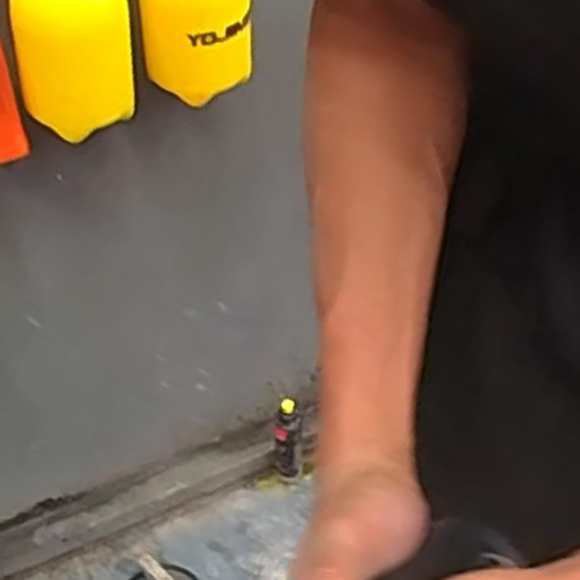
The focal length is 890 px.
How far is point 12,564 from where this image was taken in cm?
132.7

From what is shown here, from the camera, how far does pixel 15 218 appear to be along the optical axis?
1.121 m

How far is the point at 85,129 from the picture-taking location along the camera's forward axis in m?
1.003

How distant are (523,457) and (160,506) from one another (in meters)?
1.016

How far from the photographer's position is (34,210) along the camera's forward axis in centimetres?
112.2

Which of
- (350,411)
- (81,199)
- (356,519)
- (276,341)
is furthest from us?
(276,341)

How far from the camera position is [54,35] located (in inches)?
37.52

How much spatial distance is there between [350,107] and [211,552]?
1107 millimetres

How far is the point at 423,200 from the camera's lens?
44.2 cm

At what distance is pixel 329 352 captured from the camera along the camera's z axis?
0.421 metres

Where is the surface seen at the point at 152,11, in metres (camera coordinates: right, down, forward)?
(-0.160, -0.322, 1.011)

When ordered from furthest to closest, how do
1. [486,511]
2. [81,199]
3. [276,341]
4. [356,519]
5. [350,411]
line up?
[276,341] → [81,199] → [486,511] → [350,411] → [356,519]

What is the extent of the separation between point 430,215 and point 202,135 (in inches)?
31.71

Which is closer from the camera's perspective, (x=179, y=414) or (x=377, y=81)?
(x=377, y=81)

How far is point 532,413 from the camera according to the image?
1.605ft

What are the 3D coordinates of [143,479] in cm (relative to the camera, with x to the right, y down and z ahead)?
(-24.0, 30.9, 143.4)

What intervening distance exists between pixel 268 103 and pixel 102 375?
49.8 centimetres

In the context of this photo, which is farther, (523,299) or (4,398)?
(4,398)

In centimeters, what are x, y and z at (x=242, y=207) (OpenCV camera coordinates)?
(-6.9, -11.7, 125.4)

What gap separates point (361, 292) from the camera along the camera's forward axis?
0.426 meters

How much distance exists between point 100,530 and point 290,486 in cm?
31.3

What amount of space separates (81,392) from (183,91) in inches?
22.14

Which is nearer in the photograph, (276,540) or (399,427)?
(399,427)
